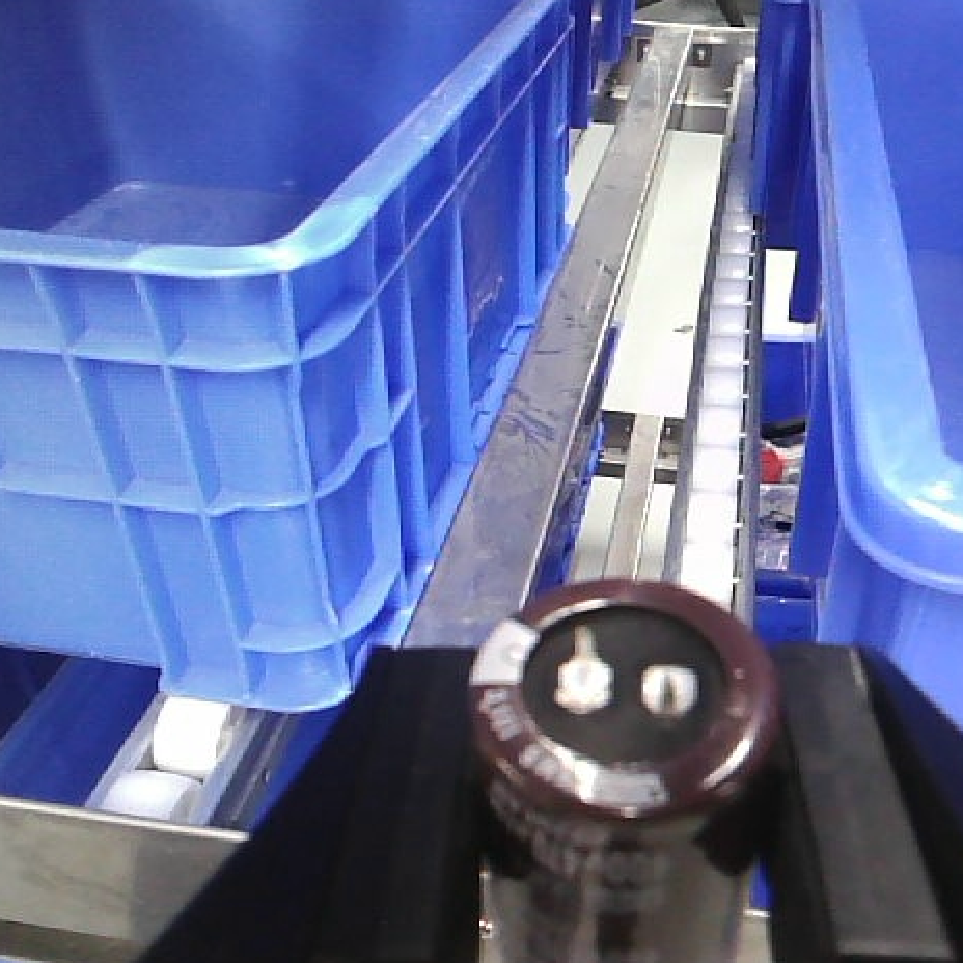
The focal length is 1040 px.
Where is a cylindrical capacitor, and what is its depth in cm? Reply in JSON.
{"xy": [623, 698], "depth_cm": 9.4}
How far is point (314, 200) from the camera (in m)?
0.70
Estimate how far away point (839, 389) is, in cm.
22.3
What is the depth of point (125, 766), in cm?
38.8
